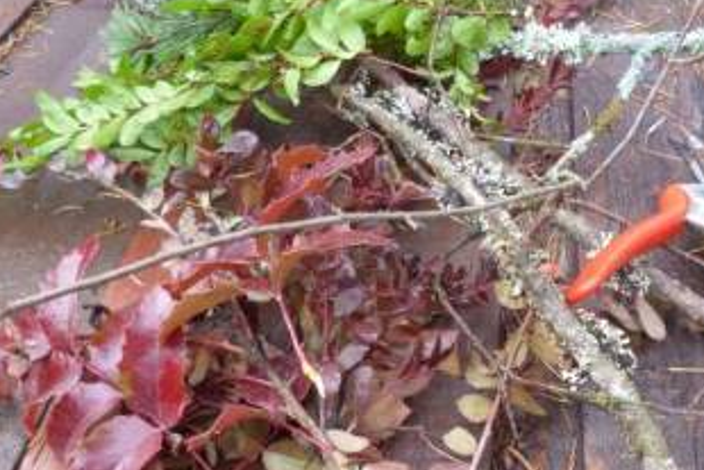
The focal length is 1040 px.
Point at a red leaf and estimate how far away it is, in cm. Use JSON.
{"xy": [153, 362], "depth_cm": 41.7}
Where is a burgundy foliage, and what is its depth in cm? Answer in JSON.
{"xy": [230, 334], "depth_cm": 46.5}
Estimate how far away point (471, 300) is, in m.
0.492
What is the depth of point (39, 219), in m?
0.559
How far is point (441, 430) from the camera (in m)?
0.471
